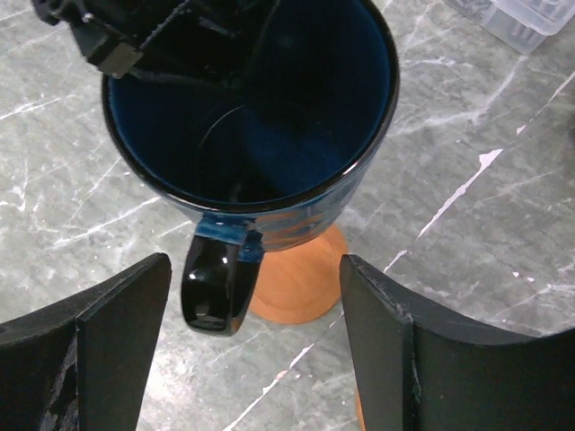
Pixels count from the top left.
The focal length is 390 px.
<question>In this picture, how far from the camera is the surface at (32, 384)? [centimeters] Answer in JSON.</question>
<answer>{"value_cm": 6.3}</answer>
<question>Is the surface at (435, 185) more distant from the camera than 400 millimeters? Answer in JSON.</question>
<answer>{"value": false}</answer>
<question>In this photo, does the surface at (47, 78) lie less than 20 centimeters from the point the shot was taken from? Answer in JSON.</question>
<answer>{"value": false}</answer>
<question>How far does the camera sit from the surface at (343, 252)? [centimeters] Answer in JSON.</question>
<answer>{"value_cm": 29.4}</answer>
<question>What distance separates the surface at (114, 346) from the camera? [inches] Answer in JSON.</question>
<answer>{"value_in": 3.7}</answer>
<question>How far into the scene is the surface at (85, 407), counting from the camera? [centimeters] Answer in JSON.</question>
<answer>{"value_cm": 8.1}</answer>
